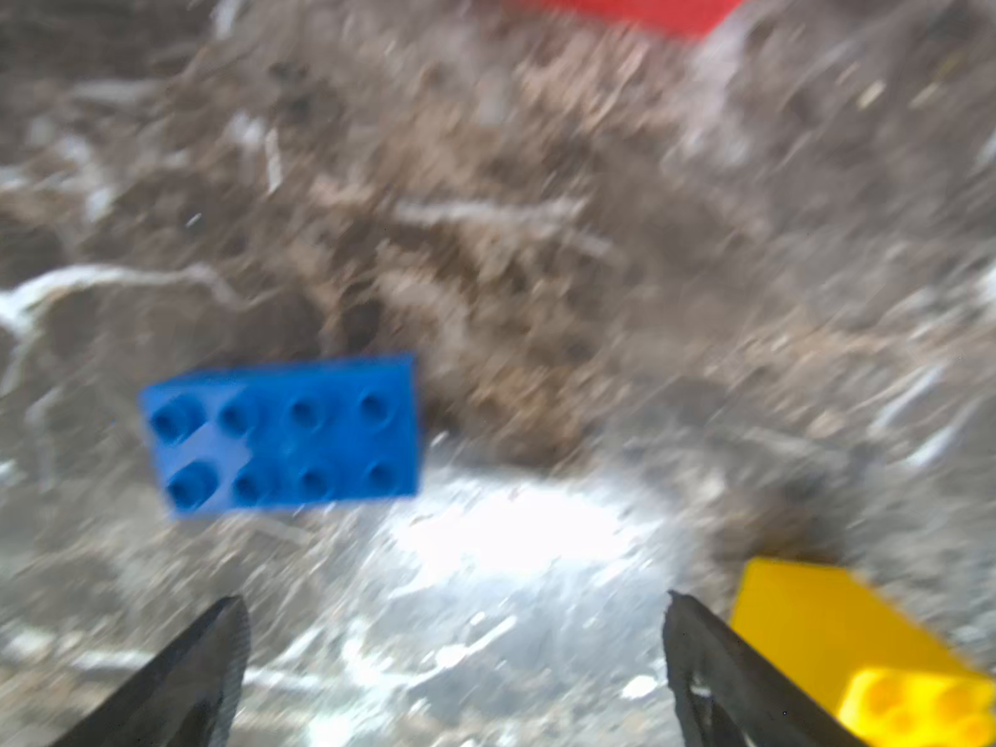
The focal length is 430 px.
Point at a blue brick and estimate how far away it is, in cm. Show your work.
Pixel: (276, 435)
Endpoints: (151, 448), (417, 423)
Apparent size = √((417 − 151)² + (448 − 423)²) = 267 px
Physical size ≈ 6.3 cm
Distance from the camera = focal length × physical size ÷ apparent size = 430 × 6.3 ÷ 267 = 10.1 cm
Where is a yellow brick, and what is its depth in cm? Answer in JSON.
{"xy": [876, 670], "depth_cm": 9.5}
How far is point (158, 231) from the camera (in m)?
0.110
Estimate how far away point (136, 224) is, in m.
0.110
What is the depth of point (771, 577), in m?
0.124
